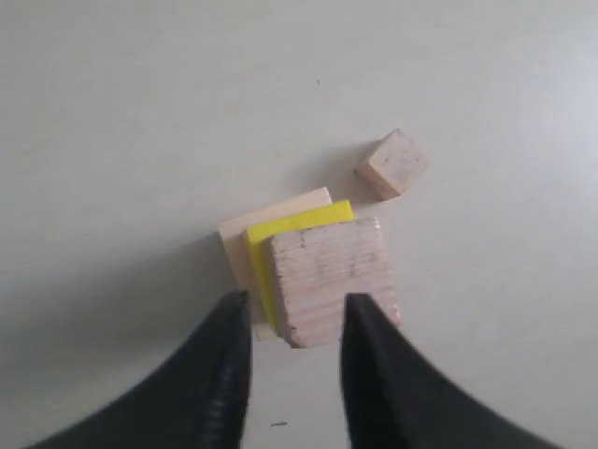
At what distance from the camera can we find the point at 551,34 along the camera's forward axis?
447 millimetres

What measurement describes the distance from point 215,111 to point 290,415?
0.256 m

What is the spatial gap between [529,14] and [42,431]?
54.9 centimetres

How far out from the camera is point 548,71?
1.452 ft

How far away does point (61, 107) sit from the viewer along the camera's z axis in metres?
0.368

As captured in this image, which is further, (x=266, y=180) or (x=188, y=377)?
(x=266, y=180)

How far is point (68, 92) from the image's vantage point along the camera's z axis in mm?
370

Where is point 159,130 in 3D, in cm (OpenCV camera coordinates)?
(-11.3, -6.0, 37.9)

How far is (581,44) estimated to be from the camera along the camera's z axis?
1.481ft

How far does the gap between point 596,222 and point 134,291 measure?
0.418m

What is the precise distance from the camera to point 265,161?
39.0cm

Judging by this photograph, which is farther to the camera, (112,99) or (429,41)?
(429,41)

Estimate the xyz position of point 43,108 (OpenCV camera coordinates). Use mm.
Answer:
(-200, -74, 366)

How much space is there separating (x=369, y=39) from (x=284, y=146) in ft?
0.414

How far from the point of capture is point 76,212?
36.3cm

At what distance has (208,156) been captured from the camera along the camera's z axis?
383 mm

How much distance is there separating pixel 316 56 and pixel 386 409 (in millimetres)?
370

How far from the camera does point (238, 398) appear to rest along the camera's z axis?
0.099 m

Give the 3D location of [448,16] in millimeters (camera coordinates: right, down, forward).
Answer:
(141, -173, 431)

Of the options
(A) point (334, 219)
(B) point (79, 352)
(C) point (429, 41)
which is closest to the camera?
(A) point (334, 219)

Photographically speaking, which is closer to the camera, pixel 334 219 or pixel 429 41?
pixel 334 219

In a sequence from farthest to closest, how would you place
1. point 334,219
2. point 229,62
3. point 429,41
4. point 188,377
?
point 429,41, point 229,62, point 334,219, point 188,377

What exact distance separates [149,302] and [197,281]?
0.130 feet
